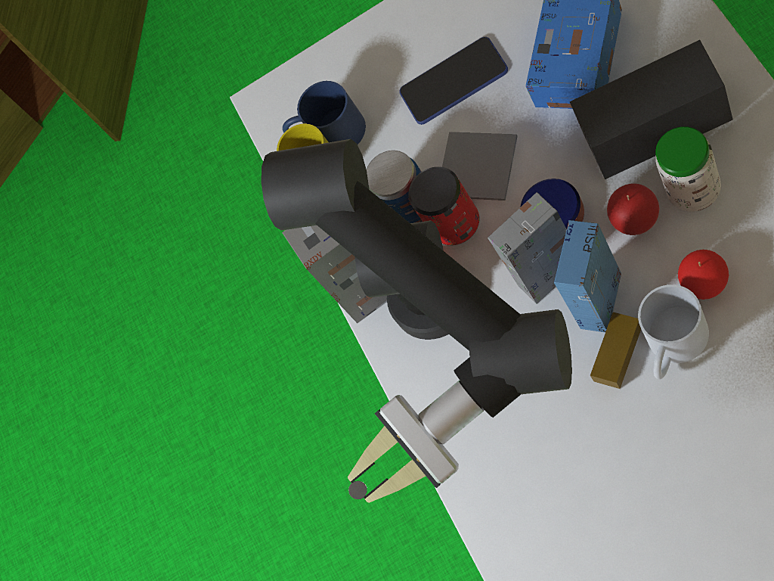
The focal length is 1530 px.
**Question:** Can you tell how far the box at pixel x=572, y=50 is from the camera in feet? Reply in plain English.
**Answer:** The box at pixel x=572, y=50 has a depth from the camera of 7.1 feet.

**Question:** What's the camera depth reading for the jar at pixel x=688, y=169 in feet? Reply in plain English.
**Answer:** The camera depth at the jar at pixel x=688, y=169 is 6.5 feet.

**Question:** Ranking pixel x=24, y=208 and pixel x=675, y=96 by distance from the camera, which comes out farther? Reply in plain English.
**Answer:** Between pixel x=24, y=208 and pixel x=675, y=96, the one lying at greater depth is pixel x=24, y=208.

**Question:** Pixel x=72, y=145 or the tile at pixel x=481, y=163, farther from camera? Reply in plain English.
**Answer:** Measured from the camera, the farther of pixel x=72, y=145 and the tile at pixel x=481, y=163 is pixel x=72, y=145.

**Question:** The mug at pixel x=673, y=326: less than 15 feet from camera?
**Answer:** yes

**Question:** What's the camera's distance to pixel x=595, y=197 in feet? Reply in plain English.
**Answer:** The distance between the lens and pixel x=595, y=197 is 7.0 feet.

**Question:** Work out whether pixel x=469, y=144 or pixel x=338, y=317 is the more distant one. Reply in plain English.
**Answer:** Given pixel x=469, y=144 and pixel x=338, y=317, the farther one from the lens is pixel x=338, y=317.

